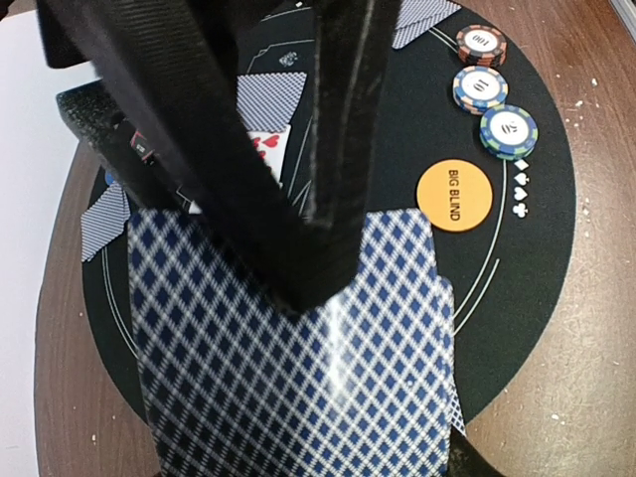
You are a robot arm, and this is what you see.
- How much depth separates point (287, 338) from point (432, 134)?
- 160 mm
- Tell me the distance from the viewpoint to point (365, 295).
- 62 mm
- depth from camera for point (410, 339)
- 62 mm
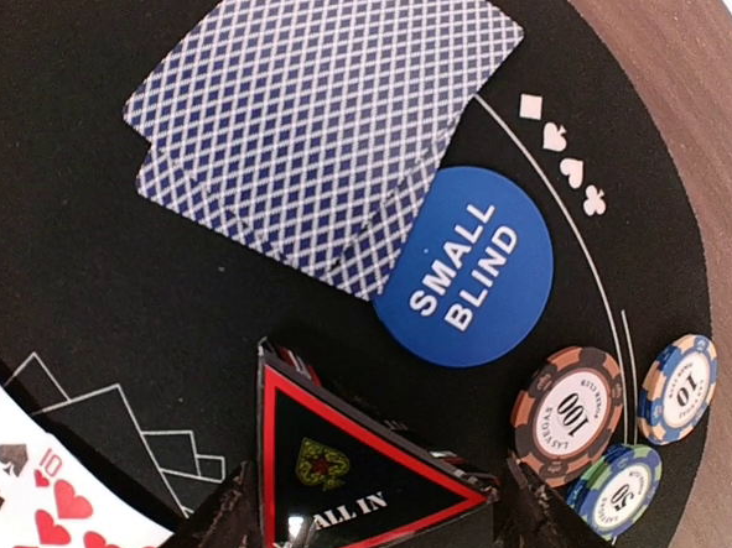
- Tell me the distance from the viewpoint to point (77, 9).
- 77 mm
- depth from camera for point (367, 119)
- 91 mm
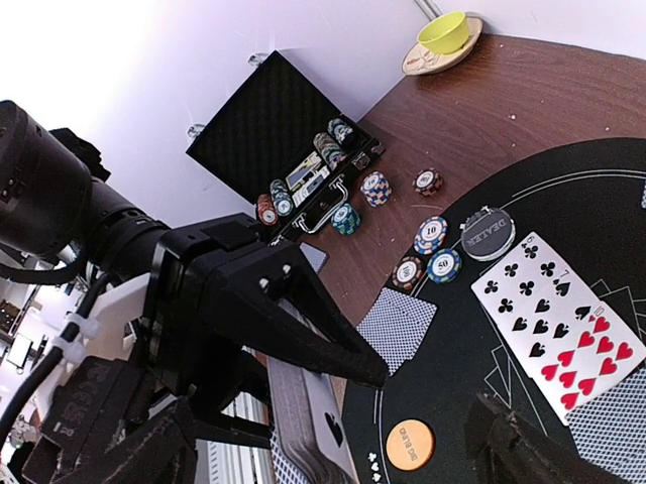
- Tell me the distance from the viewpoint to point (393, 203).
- 484 mm
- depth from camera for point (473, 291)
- 314 mm
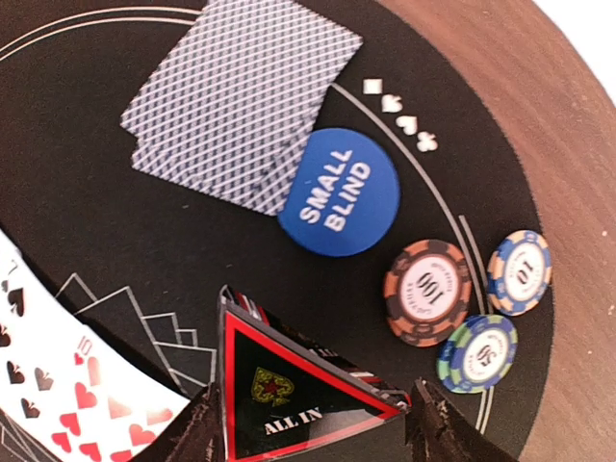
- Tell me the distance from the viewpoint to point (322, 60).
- 120 mm
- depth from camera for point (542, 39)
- 146 mm
